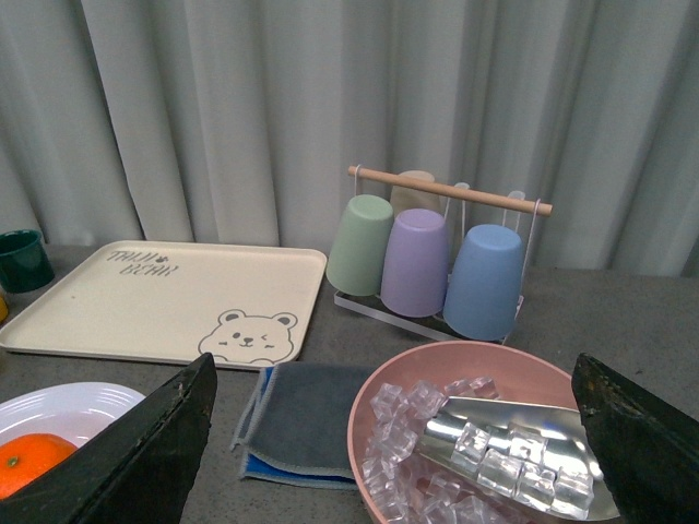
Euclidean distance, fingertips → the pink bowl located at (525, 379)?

32.3 cm away.

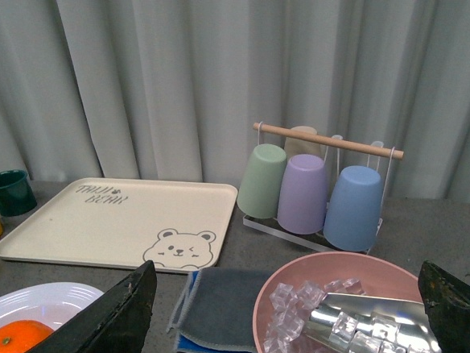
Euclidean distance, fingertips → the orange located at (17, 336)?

37.4 cm away.

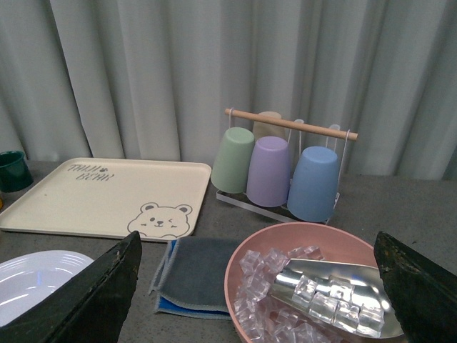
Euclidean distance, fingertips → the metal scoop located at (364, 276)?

26.9 cm away.

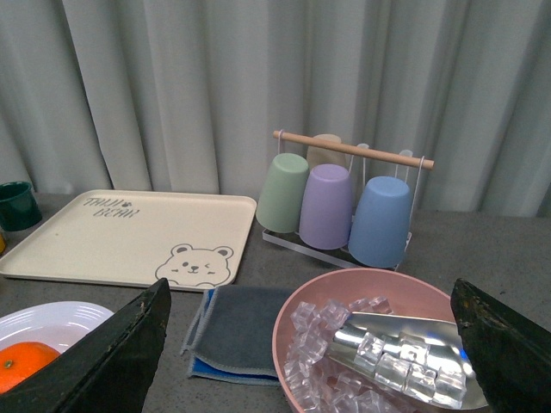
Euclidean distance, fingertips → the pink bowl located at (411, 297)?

32.2 cm away.

